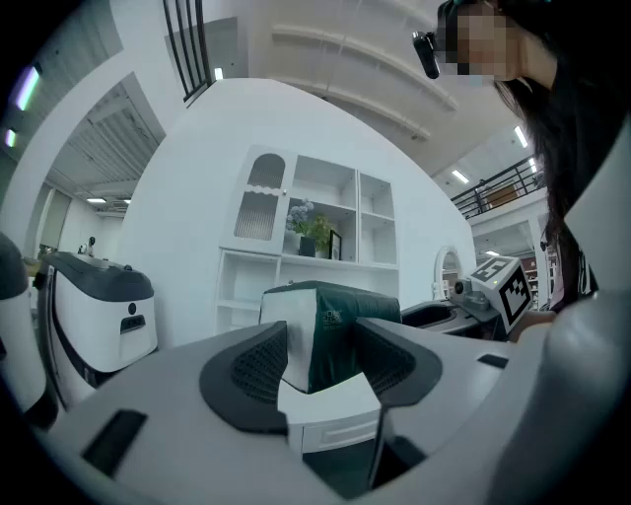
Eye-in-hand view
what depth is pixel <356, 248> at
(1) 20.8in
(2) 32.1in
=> (2)
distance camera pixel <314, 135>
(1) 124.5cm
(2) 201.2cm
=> (1)
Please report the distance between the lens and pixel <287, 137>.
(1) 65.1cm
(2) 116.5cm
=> (2)
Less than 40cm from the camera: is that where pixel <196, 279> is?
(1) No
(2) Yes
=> (1)
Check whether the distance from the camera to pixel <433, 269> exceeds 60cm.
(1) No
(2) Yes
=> (2)
